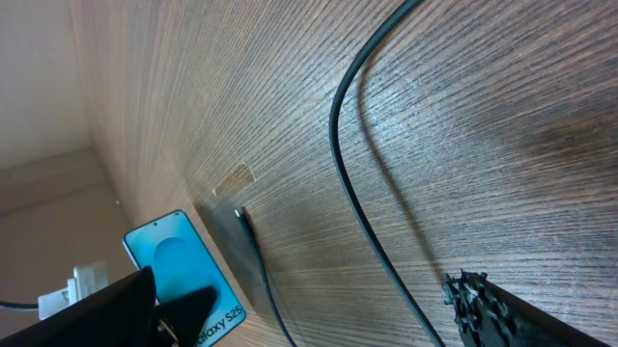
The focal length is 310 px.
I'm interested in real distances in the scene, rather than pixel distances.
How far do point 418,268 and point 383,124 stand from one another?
2.75 inches

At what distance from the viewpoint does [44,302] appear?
0.885ft

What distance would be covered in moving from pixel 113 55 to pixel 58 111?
0.42 m

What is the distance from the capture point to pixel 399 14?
10.9 centimetres

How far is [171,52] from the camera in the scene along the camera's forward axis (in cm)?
25.9

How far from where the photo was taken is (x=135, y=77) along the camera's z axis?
0.36 metres

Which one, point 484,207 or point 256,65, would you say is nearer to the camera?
point 484,207

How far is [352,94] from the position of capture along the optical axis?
138 millimetres

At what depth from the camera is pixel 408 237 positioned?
0.14 m

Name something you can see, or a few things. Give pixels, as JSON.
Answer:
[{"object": "cable", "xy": [349, 193]}]

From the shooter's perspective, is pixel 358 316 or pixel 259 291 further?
pixel 259 291

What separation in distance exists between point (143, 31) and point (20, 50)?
1.215 feet

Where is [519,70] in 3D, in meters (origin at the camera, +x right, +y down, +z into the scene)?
(0.063, -0.030, 0.091)

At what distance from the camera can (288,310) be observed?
0.28 m

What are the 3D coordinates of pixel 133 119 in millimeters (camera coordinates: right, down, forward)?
(-235, -73, 424)

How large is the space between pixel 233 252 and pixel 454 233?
0.25m

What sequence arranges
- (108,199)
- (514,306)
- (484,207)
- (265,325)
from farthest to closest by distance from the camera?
(108,199), (265,325), (484,207), (514,306)

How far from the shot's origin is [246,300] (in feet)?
1.15
